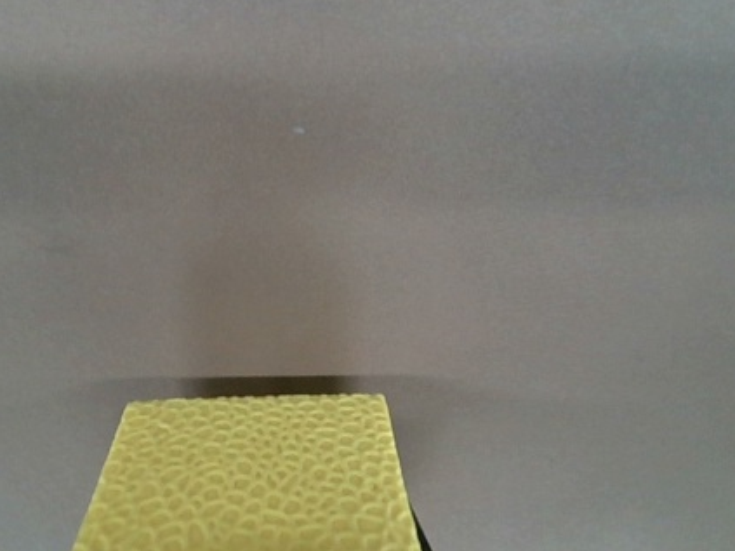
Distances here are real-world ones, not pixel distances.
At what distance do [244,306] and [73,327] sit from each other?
0.044 meters

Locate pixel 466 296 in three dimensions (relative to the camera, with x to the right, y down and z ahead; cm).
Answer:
(2.4, 0.5, 16.9)

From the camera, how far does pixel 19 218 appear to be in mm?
153

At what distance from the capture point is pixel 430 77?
149 mm

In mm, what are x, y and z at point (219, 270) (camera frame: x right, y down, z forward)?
(-36, -1, 162)

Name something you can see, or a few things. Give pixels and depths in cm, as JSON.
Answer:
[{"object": "yellow cube", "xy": [237, 527], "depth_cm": 11.2}]

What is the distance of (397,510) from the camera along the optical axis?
119 millimetres

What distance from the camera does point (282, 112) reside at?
0.149m

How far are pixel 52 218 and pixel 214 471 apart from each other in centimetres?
7.4

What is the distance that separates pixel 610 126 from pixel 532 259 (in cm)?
3.5

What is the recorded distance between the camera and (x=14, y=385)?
6.66 inches

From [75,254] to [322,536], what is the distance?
0.092m

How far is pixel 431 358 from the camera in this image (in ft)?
0.573

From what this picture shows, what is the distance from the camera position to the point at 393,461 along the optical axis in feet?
0.432

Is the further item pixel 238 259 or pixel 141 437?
pixel 238 259

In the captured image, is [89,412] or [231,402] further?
[89,412]

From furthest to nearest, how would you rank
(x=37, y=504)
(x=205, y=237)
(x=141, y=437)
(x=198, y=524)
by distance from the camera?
(x=37, y=504)
(x=205, y=237)
(x=141, y=437)
(x=198, y=524)

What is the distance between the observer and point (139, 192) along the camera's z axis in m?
0.153
